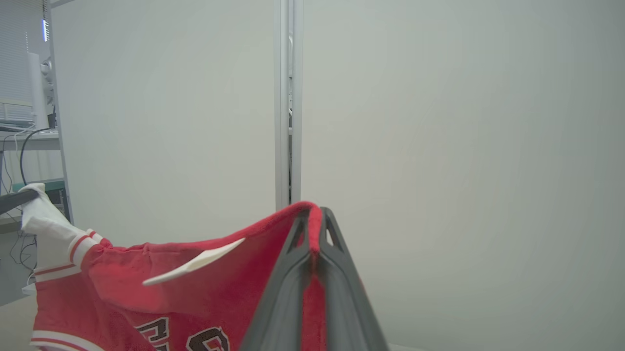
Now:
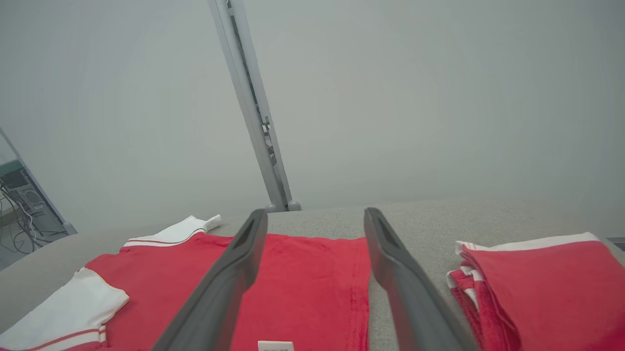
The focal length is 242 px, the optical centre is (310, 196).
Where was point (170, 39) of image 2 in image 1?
[234, 142]
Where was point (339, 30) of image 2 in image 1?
[375, 172]
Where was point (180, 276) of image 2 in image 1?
out of view
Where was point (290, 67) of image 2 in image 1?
[327, 188]
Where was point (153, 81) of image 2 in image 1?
[208, 169]
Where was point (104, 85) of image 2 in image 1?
[166, 159]
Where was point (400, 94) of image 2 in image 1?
[421, 235]
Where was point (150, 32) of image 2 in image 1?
[220, 133]
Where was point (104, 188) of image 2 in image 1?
[126, 241]
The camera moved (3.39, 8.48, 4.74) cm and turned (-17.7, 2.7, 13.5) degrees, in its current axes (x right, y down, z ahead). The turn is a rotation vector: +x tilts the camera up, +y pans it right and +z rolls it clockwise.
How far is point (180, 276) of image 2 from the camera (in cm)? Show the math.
Match in image 1: out of view, so can't triangulate
Depth by eye ≈ 31.2 cm
